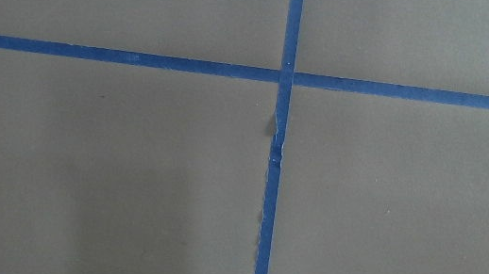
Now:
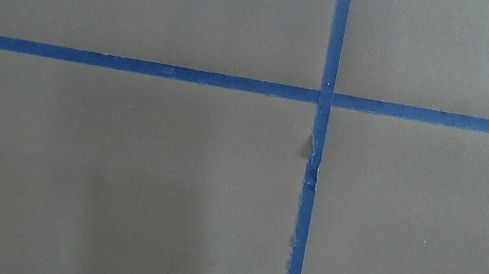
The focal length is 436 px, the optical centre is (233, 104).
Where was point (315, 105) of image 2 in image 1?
[277, 85]
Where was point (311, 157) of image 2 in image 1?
[275, 135]
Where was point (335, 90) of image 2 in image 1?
[295, 69]
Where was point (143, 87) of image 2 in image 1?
[109, 74]
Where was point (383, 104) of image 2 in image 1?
[342, 80]
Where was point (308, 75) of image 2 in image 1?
[268, 56]
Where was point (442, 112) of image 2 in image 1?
[399, 85]
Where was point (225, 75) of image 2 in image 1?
[188, 60]
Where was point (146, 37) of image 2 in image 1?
[110, 26]
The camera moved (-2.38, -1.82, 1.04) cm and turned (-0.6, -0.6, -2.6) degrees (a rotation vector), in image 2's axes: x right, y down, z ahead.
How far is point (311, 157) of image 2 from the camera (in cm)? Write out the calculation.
Same point in image 1: (275, 135)
Lens distortion: small
Without the rotation = (275, 135) rotated by (0.6, 0.6, 2.6) degrees = (278, 132)
Parallax in x = 278 - 311 = -33 px
Pixels from centre = 278 - 233 = 45 px
Depth = (focal length * move right - pixels from centre * move ahead) / parallax = (436 * (-2.38) - 45 * 1.04) / (-33) = (-1037.68 - 46.8) / (-33) = -1084.48 / (-33) = 32.9 cm
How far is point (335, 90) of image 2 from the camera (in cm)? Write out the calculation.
Same point in image 1: (295, 69)
Lens distortion: small
Without the rotation = (295, 69) rotated by (0.6, 0.6, 2.6) degrees = (301, 67)
Parallax in x = 301 - 335 = -34 px
Pixels from centre = 301 - 233 = 68 px
Depth = (focal length * move right - pixels from centre * move ahead) / parallax = (436 * (-2.38) - 68 * 1.04) / (-34) = (-1037.68 - 70.72) / (-34) = -1108.4 / (-34) = 32.6 cm
